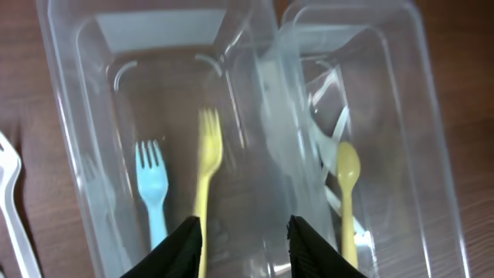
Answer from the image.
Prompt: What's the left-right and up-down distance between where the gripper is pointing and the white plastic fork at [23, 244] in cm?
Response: Go 17.6 cm left and 8.8 cm down.

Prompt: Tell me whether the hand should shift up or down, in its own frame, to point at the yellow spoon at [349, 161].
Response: Move the gripper down.

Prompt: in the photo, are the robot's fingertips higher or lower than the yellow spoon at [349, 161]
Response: The robot's fingertips are lower in the photo.

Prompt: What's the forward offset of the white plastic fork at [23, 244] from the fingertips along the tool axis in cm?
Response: Looks like 6.8 cm.

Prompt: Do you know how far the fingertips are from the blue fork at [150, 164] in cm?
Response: My estimate: 15.4 cm.

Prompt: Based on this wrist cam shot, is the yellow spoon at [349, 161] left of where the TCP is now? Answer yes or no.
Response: No

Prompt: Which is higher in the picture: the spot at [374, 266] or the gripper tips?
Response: In the picture, the gripper tips appear higher than the spot at [374, 266].

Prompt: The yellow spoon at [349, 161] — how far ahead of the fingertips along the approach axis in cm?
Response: The yellow spoon at [349, 161] is 16.4 cm ahead.

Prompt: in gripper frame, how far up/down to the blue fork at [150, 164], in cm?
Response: Move 4.6 cm down.

